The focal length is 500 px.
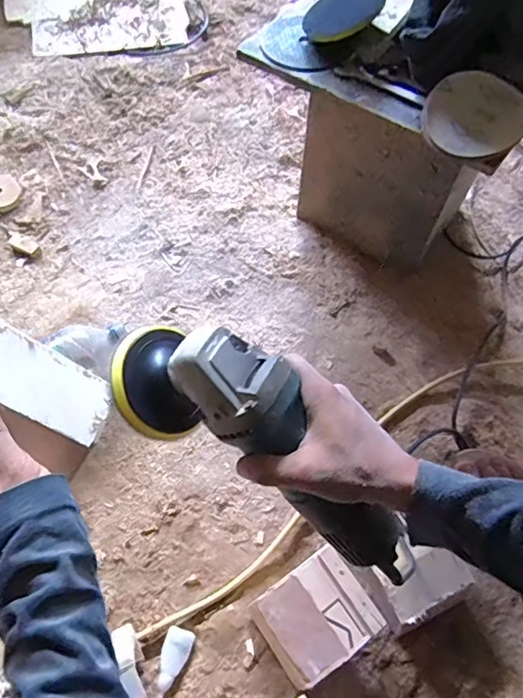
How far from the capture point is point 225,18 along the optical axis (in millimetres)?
1066

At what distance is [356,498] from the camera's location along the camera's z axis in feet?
1.152

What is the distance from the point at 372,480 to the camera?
34.6 centimetres

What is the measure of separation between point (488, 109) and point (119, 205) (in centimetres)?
61.3

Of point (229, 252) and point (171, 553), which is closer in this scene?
point (171, 553)

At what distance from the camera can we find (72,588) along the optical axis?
0.278 m

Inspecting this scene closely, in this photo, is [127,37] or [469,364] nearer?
[469,364]

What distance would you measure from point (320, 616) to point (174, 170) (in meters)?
0.743

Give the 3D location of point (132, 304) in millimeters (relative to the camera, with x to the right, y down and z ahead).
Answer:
(-201, -68, 768)

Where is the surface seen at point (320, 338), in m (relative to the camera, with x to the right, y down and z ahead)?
(0.089, -0.016, 0.755)

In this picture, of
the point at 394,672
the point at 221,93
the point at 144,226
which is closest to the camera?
the point at 394,672

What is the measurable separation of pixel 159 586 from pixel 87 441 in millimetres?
335

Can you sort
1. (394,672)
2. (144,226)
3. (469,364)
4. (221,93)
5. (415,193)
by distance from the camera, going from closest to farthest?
(394,672) → (415,193) → (469,364) → (144,226) → (221,93)

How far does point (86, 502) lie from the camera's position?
2.113 feet

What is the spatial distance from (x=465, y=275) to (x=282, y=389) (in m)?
0.582

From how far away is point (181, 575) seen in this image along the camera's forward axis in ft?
2.008

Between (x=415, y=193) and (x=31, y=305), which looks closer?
(x=415, y=193)

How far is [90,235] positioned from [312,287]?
1.285 feet

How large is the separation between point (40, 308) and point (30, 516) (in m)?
0.542

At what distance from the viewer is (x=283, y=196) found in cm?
87.9

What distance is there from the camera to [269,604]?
1.788ft

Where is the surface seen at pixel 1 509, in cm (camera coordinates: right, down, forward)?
(-15.3, 9.4, 28.8)

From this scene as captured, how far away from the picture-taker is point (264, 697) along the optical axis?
556 millimetres
